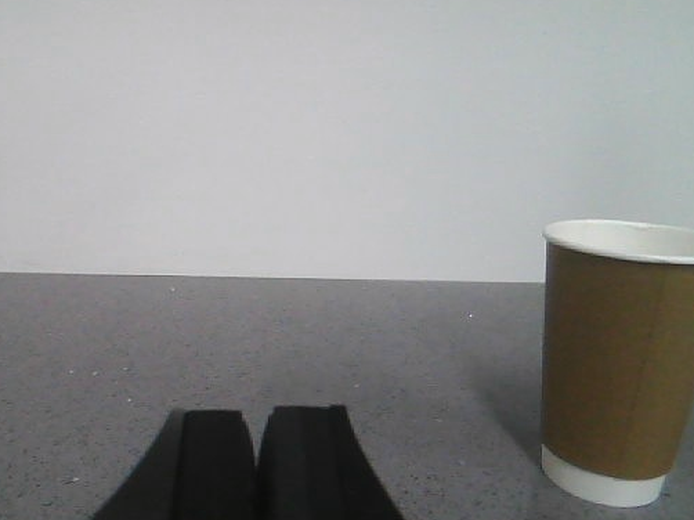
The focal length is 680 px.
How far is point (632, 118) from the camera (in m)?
0.682
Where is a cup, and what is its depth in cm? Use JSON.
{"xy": [629, 286], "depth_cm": 30.5}
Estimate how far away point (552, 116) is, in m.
0.686
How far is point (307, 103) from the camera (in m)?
0.694
